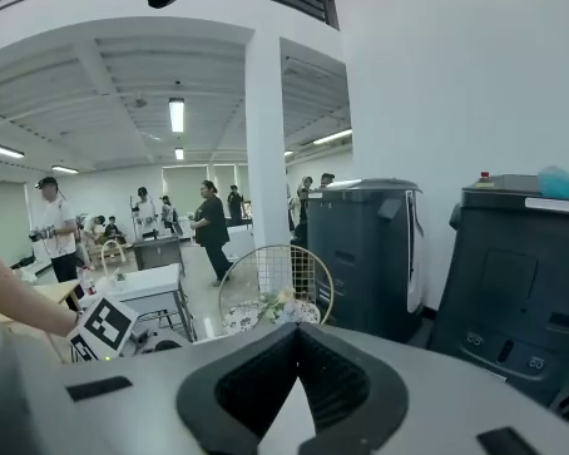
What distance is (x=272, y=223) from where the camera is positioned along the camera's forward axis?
1349mm

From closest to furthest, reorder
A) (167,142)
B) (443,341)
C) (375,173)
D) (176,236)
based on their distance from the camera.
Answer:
1. (443,341)
2. (375,173)
3. (176,236)
4. (167,142)

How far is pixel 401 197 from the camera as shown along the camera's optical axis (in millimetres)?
834

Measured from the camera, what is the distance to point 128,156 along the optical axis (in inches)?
146.00

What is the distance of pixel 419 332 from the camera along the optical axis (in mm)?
1085

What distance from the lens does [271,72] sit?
1.195 metres

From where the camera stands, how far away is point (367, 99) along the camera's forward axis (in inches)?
56.63

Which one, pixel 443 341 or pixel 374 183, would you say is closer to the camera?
pixel 443 341

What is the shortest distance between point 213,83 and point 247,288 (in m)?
2.825

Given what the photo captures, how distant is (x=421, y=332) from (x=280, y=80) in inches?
85.24

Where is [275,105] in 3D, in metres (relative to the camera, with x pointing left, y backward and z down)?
(0.078, -1.248, -0.888)

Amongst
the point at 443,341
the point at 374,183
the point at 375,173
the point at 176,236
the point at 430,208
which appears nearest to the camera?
the point at 443,341

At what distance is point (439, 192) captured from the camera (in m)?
1.093

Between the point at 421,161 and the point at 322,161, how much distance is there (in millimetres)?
3989

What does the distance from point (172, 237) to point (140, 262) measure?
70.1cm

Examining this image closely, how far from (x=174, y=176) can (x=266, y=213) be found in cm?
374.3

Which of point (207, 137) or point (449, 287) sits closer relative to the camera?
point (449, 287)

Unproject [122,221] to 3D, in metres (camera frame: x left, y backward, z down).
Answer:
(3.965, -3.880, -0.150)

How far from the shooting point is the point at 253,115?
125.2cm

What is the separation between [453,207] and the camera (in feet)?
3.360

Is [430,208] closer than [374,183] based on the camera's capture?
No

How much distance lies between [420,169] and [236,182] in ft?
13.381

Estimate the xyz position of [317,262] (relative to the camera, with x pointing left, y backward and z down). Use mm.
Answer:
(-184, -1030, 196)
